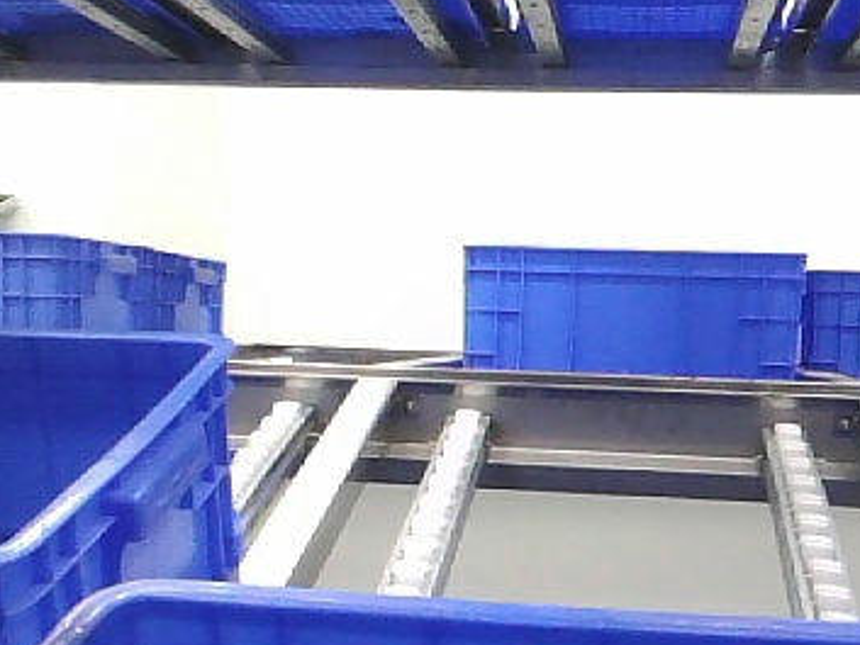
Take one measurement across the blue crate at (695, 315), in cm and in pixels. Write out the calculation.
Physical span: about 41.7 cm
Edges: (467, 308), (801, 316)
Apparent span = sqrt((801 - 467)^2 + (316 - 308)^2) = 334 px
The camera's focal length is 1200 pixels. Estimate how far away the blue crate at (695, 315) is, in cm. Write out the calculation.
Distance = focal length * physical span / apparent span = 1200 * 41.7 / 334 = 149.8 cm
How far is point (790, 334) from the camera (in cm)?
149.7
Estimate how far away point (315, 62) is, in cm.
210.0
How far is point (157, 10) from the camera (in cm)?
191.8
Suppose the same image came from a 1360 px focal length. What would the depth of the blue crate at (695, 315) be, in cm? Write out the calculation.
Distance = focal length * physical span / apparent span = 1360 * 41.7 / 334 = 169.8 cm
